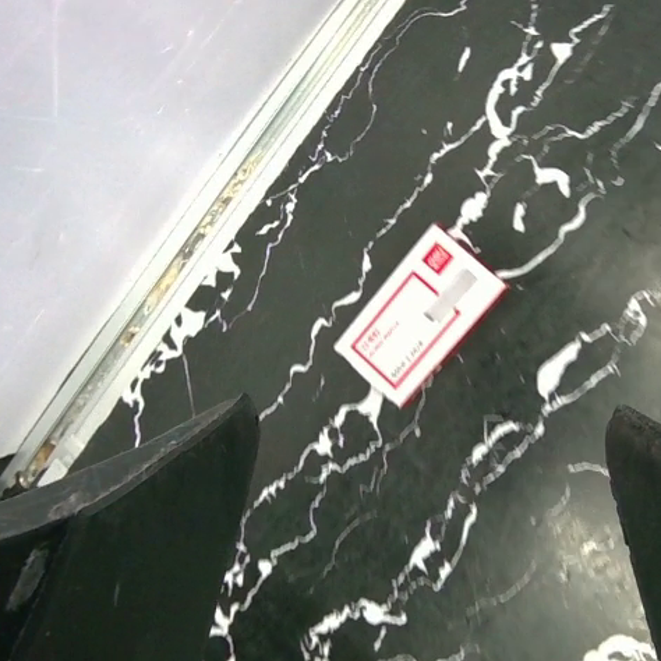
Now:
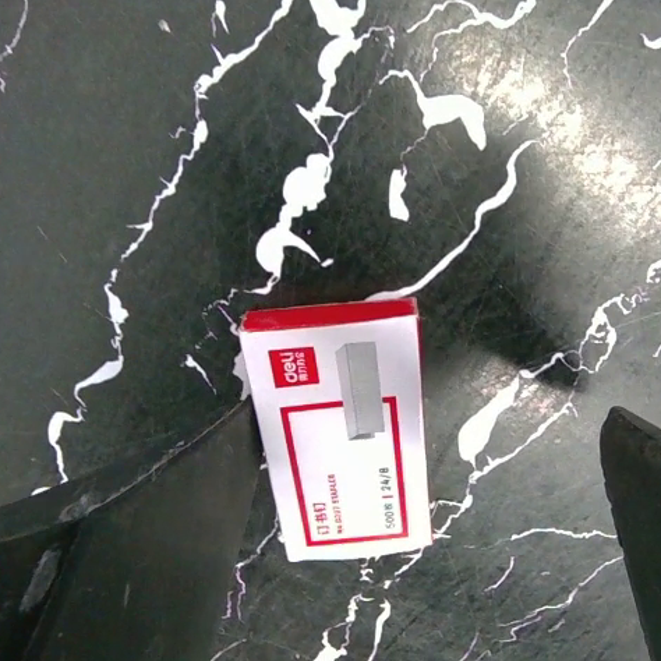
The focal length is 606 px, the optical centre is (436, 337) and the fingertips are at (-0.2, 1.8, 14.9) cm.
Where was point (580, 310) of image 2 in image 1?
[622, 298]
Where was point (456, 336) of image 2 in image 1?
[544, 304]
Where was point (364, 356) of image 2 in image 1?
[467, 281]
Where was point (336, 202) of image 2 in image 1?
[486, 218]
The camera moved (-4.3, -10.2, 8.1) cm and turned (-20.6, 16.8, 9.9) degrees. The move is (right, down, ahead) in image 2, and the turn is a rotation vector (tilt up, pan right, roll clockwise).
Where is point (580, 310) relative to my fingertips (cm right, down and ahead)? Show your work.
Match in image 1: (622, 298)
Lens distortion: small
Without the rotation = (622, 298) rotated by (20.6, -16.8, -9.9) degrees = (417, 52)
Parallax in y = 52 - 310 = -258 px
Pixels from centre = 52 - 337 = -285 px
Depth = (focal length × move down - pixels from centre × move ahead) / parallax = (606 × (-10.2) - (-285) × 8.1) / (-258) = (-6181.2 - (-2308.5)) / (-258) = -3872.7 / (-258) = 15.0 cm
Right of the camera = (x - centre x) × depth / focal length = (580 - 436) × 15.0 / 606 = 3.6 cm
Down from the camera = (y - centre y) × depth / focal length = (310 - 337) × 15.0 / 606 = -0.7 cm
From the fingertips = (right, down, depth) - fingertips = (3.6, -0.7, 15.0) - (-0.2, 1.8, 14.9) = (3.8, -2.5, 0.1) cm
Between the fingers? no
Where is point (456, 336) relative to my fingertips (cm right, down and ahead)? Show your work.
Match in image 1: (544, 304)
Lens distortion: small
Without the rotation = (544, 304) rotated by (20.6, -16.8, -9.9) degrees = (337, 67)
Parallax in y = 67 - 336 = -269 px
Pixels from centre = 67 - 337 = -270 px
Depth = (focal length × move down - pixels from centre × move ahead) / parallax = (606 × (-10.2) - (-270) × 8.1) / (-269) = (-6181.2 - (-2187)) / (-269) = -3994.2 / (-269) = 14.8 cm
Right of the camera = (x - centre x) × depth / focal length = (456 - 436) × 14.8 / 606 = 0.5 cm
Down from the camera = (y - centre y) × depth / focal length = (336 - 337) × 14.8 / 606 = 0.0 cm
From the fingertips = (right, down, depth) - fingertips = (0.5, 0.0, 14.8) - (-0.2, 1.8, 14.9) = (0.7, -1.8, -0.1) cm
Between the fingers? maybe
